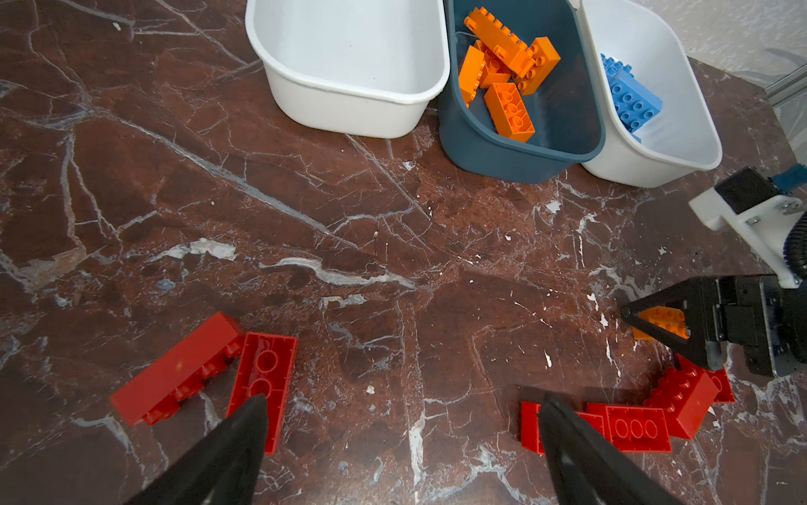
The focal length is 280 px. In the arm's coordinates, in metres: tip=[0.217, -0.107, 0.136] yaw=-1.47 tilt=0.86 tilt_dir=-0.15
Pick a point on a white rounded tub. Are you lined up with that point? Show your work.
White rounded tub: pixel (340, 106)
Spot straight below the gripper: (351, 388)
Gap right in the picture ~ -0.026 m
Gap up in the picture ~ 0.202 m
Picture right, in the arm's axes = (cos(yaw), sin(yaw)) = (cos(-1.47), sin(-1.47)) = (0.101, -0.995)
Picture up, in the arm's axes = (-sin(yaw), cos(yaw)) = (0.995, 0.101)
Move = gap right * picture right + gap up * picture up = -0.026 * (0.101, -0.995) + 0.202 * (0.995, 0.101) = (0.198, 0.046) m
Target = tip + move = (0.217, -0.107) + (0.198, 0.046) = (0.415, -0.061) m
Length of the move = sqrt(0.198**2 + 0.046**2) = 0.203 m
Lined up (within 0.02 m)? 0.203 >= 0.02, so no
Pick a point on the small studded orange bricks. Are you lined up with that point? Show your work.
Small studded orange bricks: pixel (508, 105)
Spot straight below the gripper: (351, 388)
Gap right in the picture ~ 0.156 m
Gap up in the picture ~ 0.269 m
Picture right, in the arm's axes = (cos(yaw), sin(yaw)) = (cos(-1.47), sin(-1.47)) = (0.101, -0.995)
Picture up, in the arm's axes = (-sin(yaw), cos(yaw)) = (0.995, 0.101)
Move = gap right * picture right + gap up * picture up = 0.156 * (0.101, -0.995) + 0.269 * (0.995, 0.101) = (0.283, -0.128) m
Target = tip + move = (0.217, -0.107) + (0.283, -0.128) = (0.500, -0.235) m
Length of the move = sqrt(0.283**2 + (-0.128)**2) = 0.311 m
Lined up (within 0.02 m)? 0.311 >= 0.02, so no
